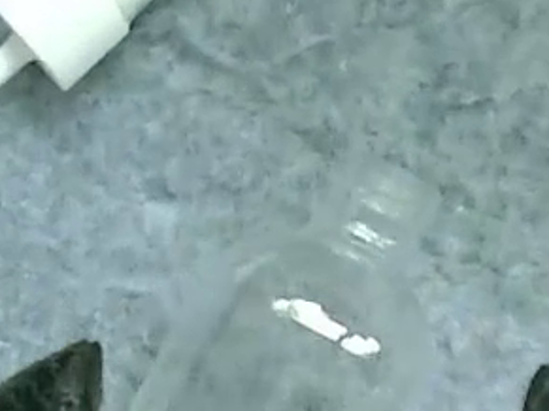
What's the camera depth reading for the point at (34, 330)?
Options: 28.1 centimeters | 16.1 centimeters
16.1 centimeters

How far away from the viewer does the point at (453, 132) sit?
Options: 32.2 centimeters | 16.9 centimeters
16.9 centimeters

Range to the point at (153, 374)?
Options: 10.9 centimeters | 16.3 centimeters | 7.3 centimeters
16.3 centimeters

